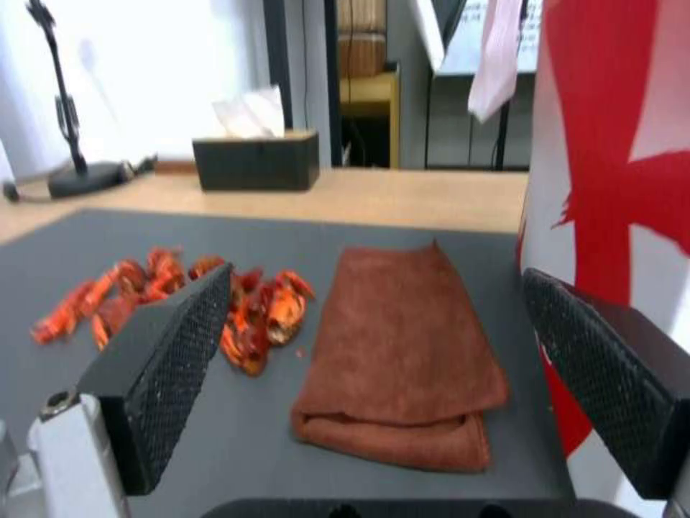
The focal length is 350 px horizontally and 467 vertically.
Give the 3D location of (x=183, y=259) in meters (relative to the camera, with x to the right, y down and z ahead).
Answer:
(-0.221, -0.001, 0.479)

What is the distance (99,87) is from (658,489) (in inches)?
43.16

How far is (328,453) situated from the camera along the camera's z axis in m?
0.239

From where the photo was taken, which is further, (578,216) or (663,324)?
(578,216)

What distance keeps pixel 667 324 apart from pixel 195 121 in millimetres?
882

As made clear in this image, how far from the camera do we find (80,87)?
0.872m

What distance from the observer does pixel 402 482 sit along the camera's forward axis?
0.725 feet

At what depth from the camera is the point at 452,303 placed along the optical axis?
333 mm

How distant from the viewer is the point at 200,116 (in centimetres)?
81.8

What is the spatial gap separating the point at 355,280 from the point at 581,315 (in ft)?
0.938

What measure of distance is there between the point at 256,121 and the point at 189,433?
1.665ft

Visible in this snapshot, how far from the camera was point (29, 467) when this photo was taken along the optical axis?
65 mm

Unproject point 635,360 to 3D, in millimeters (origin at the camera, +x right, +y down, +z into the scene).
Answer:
(64, 16, 76)

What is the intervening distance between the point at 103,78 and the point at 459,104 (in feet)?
7.604

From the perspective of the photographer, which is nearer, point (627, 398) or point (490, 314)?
point (627, 398)

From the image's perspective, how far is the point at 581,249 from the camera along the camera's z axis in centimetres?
19.3

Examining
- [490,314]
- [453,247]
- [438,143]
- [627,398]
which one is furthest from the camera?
[438,143]

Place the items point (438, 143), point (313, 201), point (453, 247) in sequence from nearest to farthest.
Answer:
point (453, 247) < point (313, 201) < point (438, 143)

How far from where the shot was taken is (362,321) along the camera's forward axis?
0.330 m

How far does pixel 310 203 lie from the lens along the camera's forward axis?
0.633m

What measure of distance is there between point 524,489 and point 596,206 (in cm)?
13.2

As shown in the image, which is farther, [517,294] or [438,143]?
[438,143]

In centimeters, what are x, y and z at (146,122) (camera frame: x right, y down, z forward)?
(-49.1, -25.6, 86.2)
